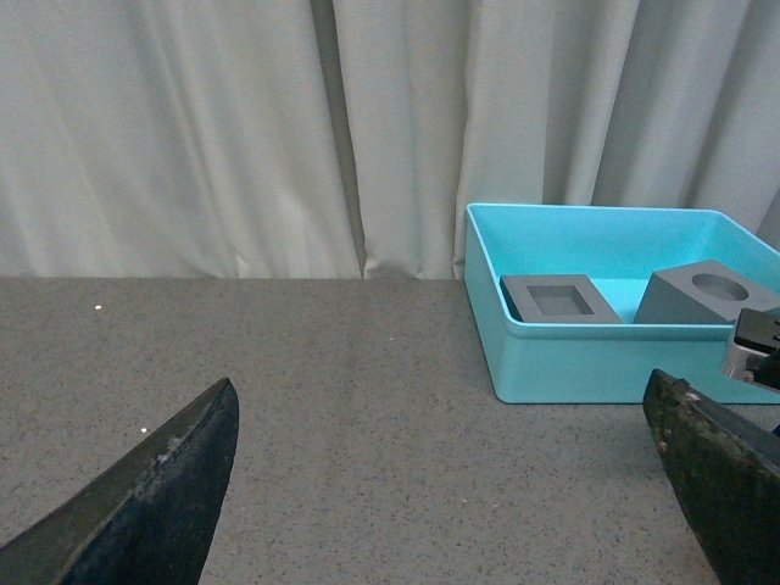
remaining end effector advance to the box at (x=540, y=362)?
Answer:
about 25.8 cm
Compute the lateral displacement of the box at (x=540, y=362) from the center of the fingertips.
Answer:
12.1 cm to the right
